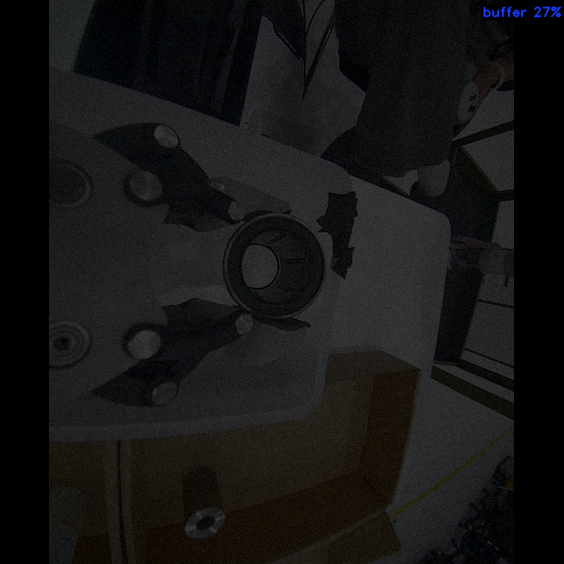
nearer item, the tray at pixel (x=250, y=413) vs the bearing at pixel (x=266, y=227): The bearing.
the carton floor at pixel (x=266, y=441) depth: 254 millimetres.
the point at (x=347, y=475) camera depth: 314 millimetres.
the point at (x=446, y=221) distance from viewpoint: 383 millimetres.
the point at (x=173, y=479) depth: 210 millimetres.
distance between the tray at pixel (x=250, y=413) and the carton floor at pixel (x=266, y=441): 156 millimetres.
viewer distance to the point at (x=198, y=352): 73 millimetres.
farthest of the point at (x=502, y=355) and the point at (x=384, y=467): The point at (x=502, y=355).
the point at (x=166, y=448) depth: 206 millimetres.
